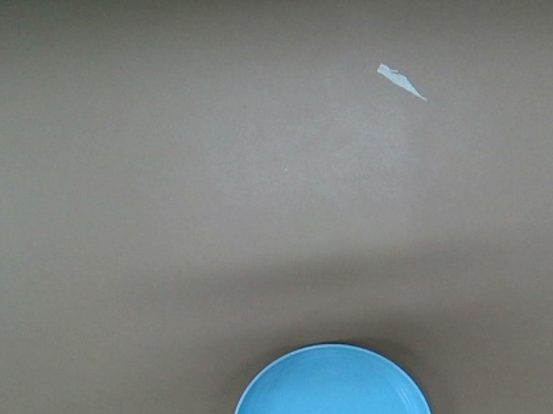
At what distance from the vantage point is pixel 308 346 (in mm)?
503

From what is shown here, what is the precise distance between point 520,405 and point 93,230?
18.24 inches

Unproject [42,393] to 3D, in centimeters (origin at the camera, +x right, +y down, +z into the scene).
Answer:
(-23.8, 19.2, 53.7)

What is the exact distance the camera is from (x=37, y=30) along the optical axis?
52.9cm

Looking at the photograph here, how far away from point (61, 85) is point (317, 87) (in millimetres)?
247

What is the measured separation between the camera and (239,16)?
1.660 ft

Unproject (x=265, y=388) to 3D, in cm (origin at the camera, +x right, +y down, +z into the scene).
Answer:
(-1.0, 18.0, 49.8)

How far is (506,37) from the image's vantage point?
0.48m

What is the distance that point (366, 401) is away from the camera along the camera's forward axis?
49.1cm

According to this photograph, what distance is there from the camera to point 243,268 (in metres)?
0.51

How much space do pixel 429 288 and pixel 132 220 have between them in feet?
0.98

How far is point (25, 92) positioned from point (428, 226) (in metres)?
0.41

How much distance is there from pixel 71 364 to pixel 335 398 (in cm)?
27.0

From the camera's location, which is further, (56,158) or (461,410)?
(56,158)

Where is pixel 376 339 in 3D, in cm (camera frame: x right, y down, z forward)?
(10.0, 13.2, 49.5)

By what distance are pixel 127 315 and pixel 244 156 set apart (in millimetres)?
199

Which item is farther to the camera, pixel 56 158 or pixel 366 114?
pixel 56 158

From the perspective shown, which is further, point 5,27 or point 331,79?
point 5,27

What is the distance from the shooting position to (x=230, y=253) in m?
0.51

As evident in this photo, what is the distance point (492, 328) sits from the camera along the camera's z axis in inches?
18.91

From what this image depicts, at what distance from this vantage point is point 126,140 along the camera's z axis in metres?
0.52
